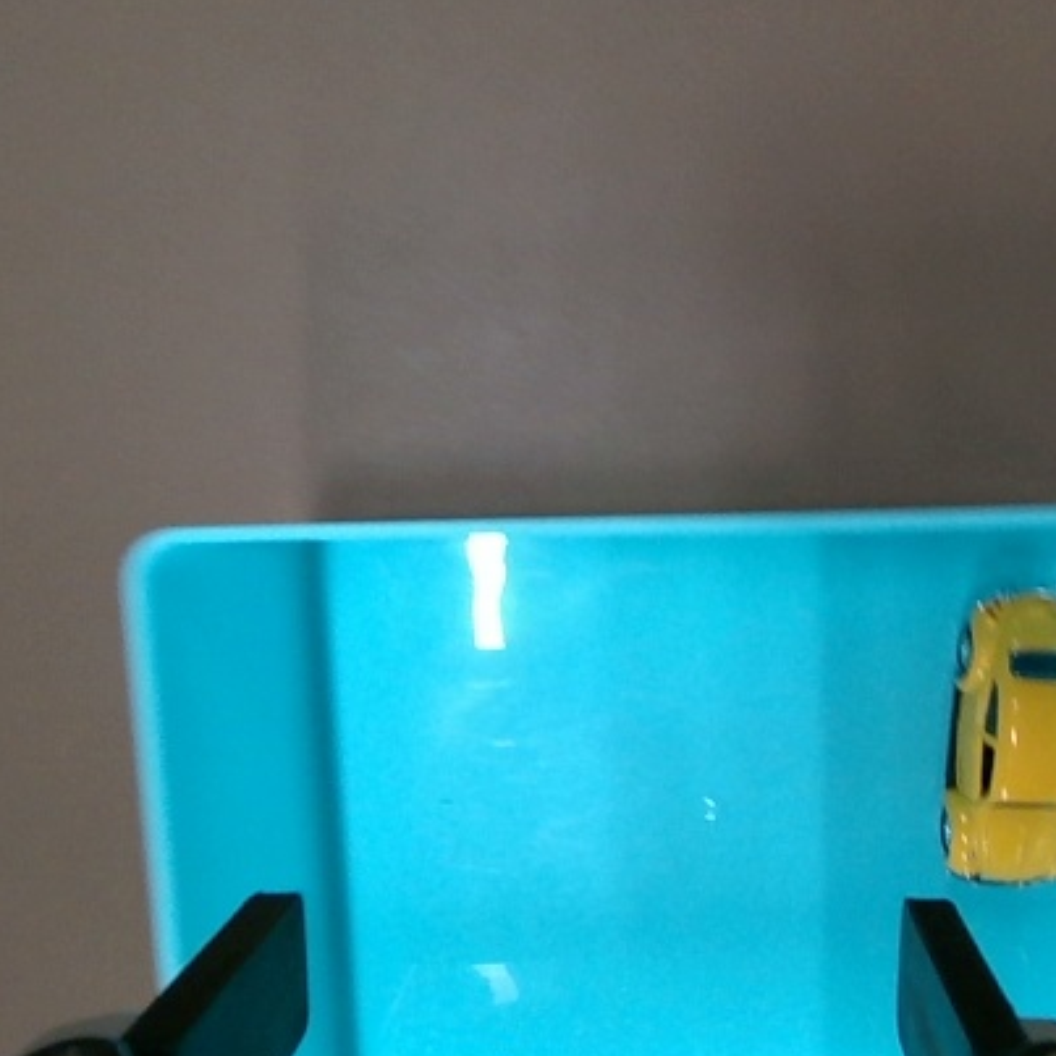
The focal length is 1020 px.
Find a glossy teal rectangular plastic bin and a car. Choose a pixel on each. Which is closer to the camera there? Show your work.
Glossy teal rectangular plastic bin: pixel (590, 784), depth: about 38.0 cm
Car: pixel (1020, 761), depth: about 32.3 cm
Compare the depths: 32.3 < 38.0
Answer: car
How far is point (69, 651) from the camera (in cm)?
37.6
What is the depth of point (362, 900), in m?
0.388
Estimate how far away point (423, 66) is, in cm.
35.1
